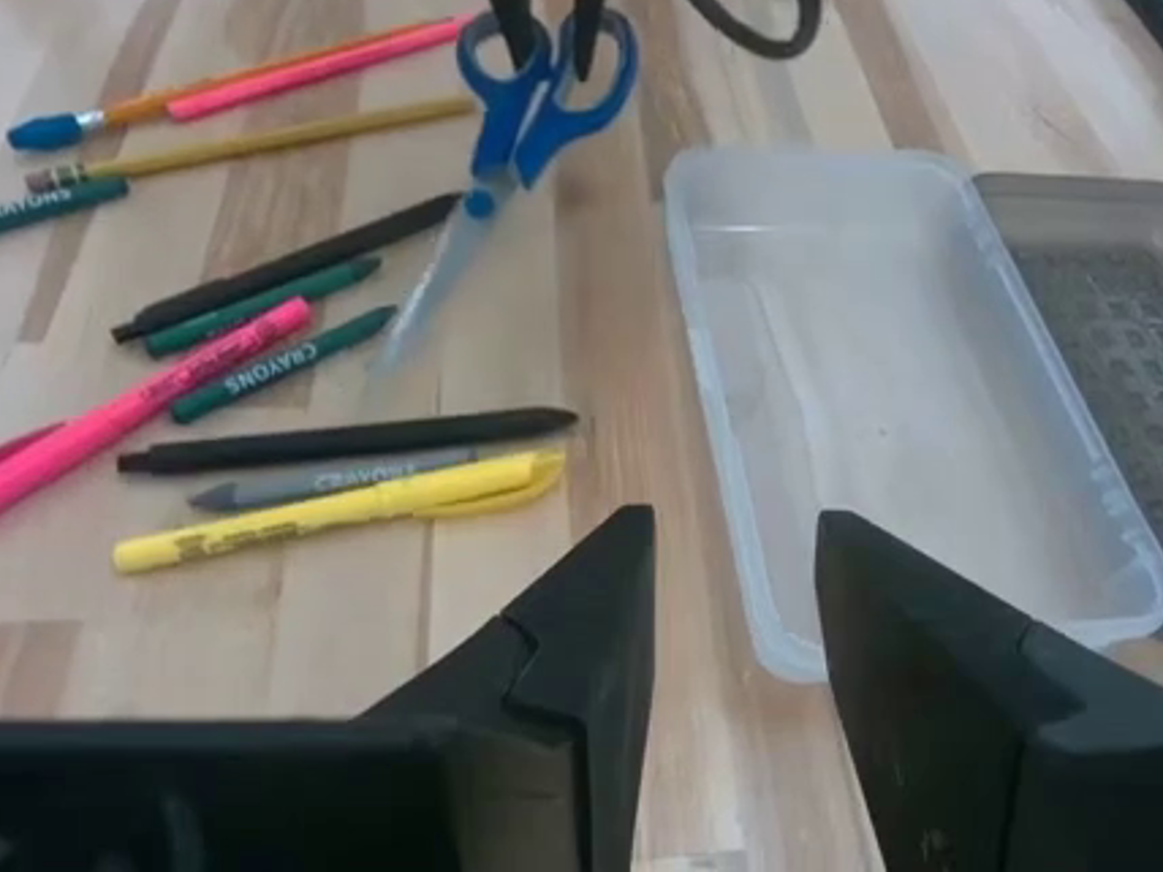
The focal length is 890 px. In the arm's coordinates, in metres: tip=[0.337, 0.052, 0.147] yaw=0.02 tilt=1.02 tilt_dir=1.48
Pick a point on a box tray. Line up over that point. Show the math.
Box tray: pixel (895, 384)
Spot straight below the gripper: (586, 822)
Offset right in the picture: about 0.111 m
Offset up in the picture: about 0.161 m
Picture right, in the arm's axes = (cos(yaw), sin(yaw)) = (cos(0.02), sin(0.02)) = (1.000, 0.020)
Picture up, in the arm's axes = (-sin(yaw), cos(yaw)) = (-0.020, 1.000)
Move = offset right * picture right + offset up * picture up = 0.111 * (1.000, 0.020) + 0.161 * (-0.020, 1.000) = (0.108, 0.163) m
Goal = tip + move = (0.337, 0.052) + (0.108, 0.163) = (0.445, 0.215) m
Length of the move = sqrt(0.108^2 + 0.163^2) = 0.196 m
Lined up already (within 0.02 m)? 0.196 >= 0.02, so no
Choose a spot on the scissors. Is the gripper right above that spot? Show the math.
Scissors: pixel (531, 96)
Spot straight below the gripper: (586, 822)
Offset right in the picture: about -0.040 m
Offset up in the picture: about 0.242 m
Picture right, in the arm's axes = (cos(yaw), sin(yaw)) = (cos(0.02), sin(0.02)) = (1.000, 0.020)
Picture up, in the arm's axes = (-sin(yaw), cos(yaw)) = (-0.020, 1.000)
Move = offset right * picture right + offset up * picture up = -0.040 * (1.000, 0.020) + 0.242 * (-0.020, 1.000) = (-0.045, 0.241) m
Goal = tip + move = (0.337, 0.052) + (-0.045, 0.241) = (0.292, 0.293) m
Length of the move = sqrt((-0.045)^2 + 0.241^2) = 0.245 m
Lined up (within 0.02 m)? 0.245 >= 0.02, so no
